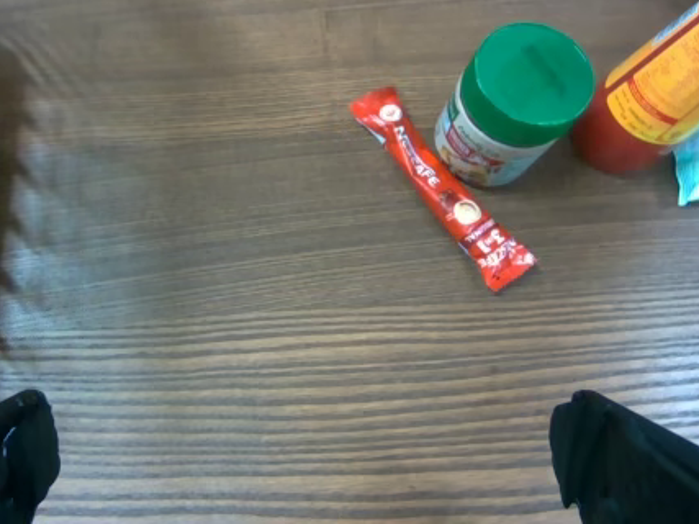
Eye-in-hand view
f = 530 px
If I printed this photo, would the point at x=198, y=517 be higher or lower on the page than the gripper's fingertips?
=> lower
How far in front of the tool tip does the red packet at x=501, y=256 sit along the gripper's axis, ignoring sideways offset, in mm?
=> 214 mm
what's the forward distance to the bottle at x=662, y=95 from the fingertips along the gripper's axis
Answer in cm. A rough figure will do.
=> 22 cm
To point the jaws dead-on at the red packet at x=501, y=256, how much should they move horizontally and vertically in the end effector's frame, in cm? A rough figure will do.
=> 12 cm to the right, 8 cm down
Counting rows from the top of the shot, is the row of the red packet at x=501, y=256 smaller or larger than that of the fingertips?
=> smaller
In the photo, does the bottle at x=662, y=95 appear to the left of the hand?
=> no
